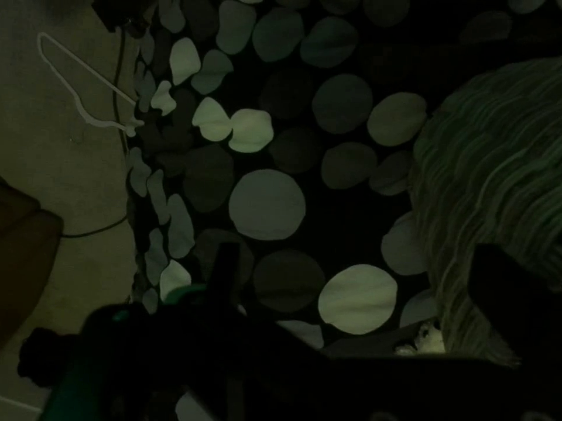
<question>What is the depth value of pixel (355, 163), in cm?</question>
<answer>41.4 cm</answer>
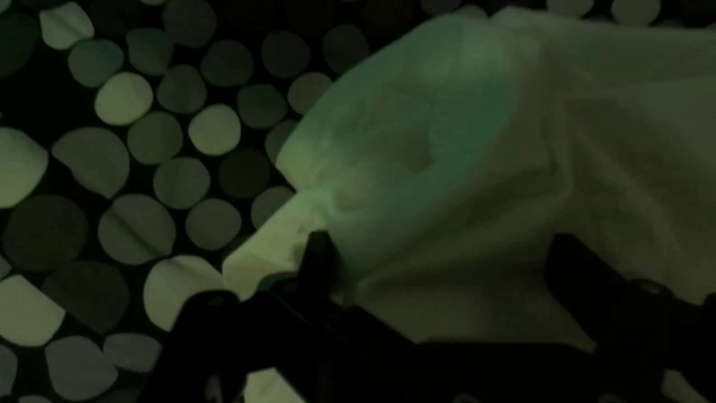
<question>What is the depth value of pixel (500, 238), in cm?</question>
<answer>15.6 cm</answer>
